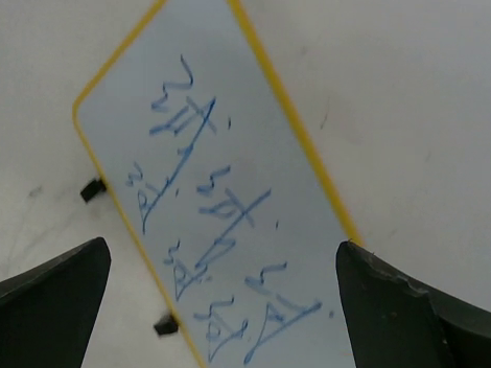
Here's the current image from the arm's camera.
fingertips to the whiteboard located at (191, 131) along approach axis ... 5.6 inches
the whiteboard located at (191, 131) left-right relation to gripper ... Left
